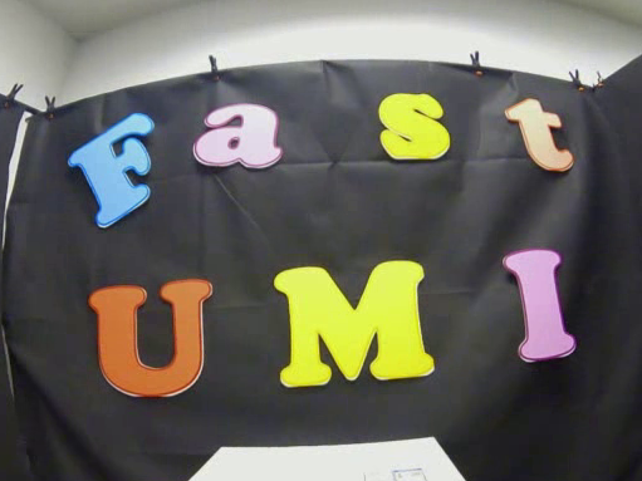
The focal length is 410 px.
<question>Report the depth value at the surface at x=421, y=91.
A. 110.7 cm B. 52.9 cm</question>
<answer>A</answer>
<question>depth of the surface at x=583, y=137
A. 152.0 cm B. 97.0 cm</question>
<answer>B</answer>
<question>Who's closer to the camera, the surface at x=175, y=391 or the surface at x=32, y=111?
A. the surface at x=32, y=111 B. the surface at x=175, y=391</question>
<answer>B</answer>
<question>What depth does the camera see the surface at x=513, y=210 at?
A. 58.6 cm B. 156.5 cm C. 255.8 cm D. 95.7 cm</question>
<answer>D</answer>
<question>So how far away from us is the surface at x=236, y=168 in this picture?
A. 98.4 cm B. 214.9 cm</question>
<answer>A</answer>
<question>how far away is the surface at x=236, y=168 from the surface at x=32, y=111
A. 74.6 cm B. 159.9 cm C. 16.2 cm D. 34.8 cm</question>
<answer>A</answer>
<question>What's the range from the camera to the surface at x=469, y=196?
A. 283.0 cm B. 166.6 cm C. 98.1 cm D. 57.8 cm</question>
<answer>C</answer>
<question>In the actual world, the surface at x=583, y=137 is how far from the surface at x=421, y=91?
A. 49.9 cm B. 31.4 cm</question>
<answer>A</answer>
